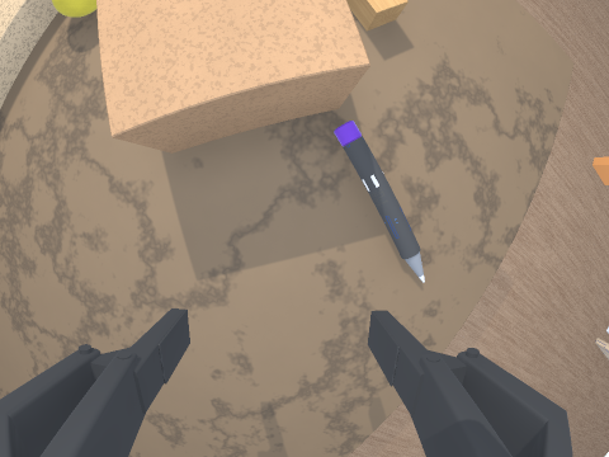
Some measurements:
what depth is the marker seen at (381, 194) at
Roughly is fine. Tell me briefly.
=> From where the picture was taken, the marker seen at (381, 194) is about 22 centimetres away.
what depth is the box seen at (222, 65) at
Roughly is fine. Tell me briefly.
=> From where the picture was taken, the box seen at (222, 65) is about 13 centimetres away.
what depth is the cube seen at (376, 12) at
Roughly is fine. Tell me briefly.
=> From where the picture was taken, the cube seen at (376, 12) is about 19 centimetres away.
